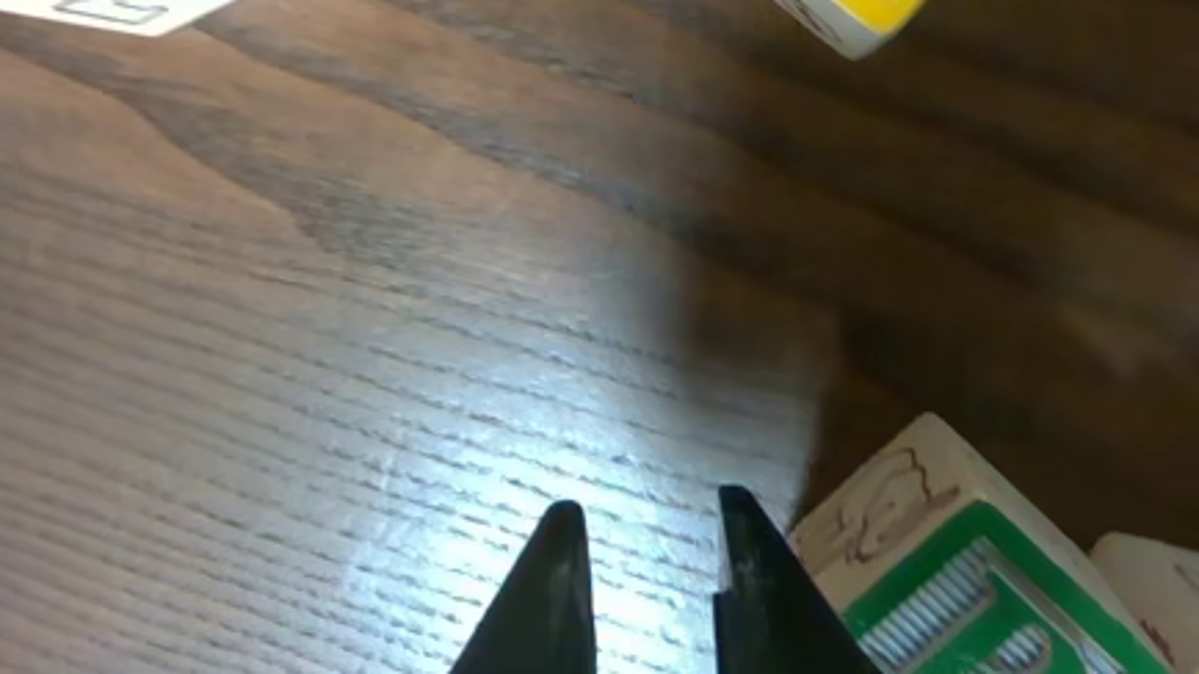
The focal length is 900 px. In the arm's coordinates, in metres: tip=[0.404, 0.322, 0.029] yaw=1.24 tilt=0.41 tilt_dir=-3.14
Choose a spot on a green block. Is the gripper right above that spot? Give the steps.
Green block: pixel (1004, 650)
Where the gripper would land: (658, 477)
Error right in the image ≈ 0.041 m
Error up in the image ≈ -0.008 m
Image right, in the arm's axes = (cos(yaw), sin(yaw)) = (cos(1.24), sin(1.24)) = (0.325, 0.946)
Image up, in the arm's axes = (-sin(yaw), cos(yaw)) = (-0.946, 0.325)
Move = error right × image right + error up × image up = 0.041 × (0.325, 0.946) + (-0.008) × (-0.946, 0.325) = (0.021, 0.036) m
New position = tip + move = (0.404, 0.322) + (0.021, 0.036) = (0.425, 0.358) m
Length of the move = √(0.021² + 0.036²) = 0.042 m
Lined up (within 0.02 m)? 0.042 ≥ 0.02, so no
